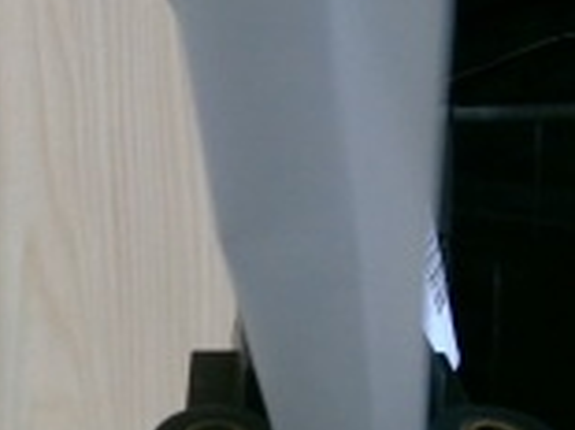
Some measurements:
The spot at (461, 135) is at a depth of 169.3 cm.
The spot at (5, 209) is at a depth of 26.7 cm.
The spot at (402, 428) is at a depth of 6.8 cm.
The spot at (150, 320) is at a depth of 34.4 cm.
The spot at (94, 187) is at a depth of 30.9 cm.
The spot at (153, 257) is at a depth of 34.6 cm.
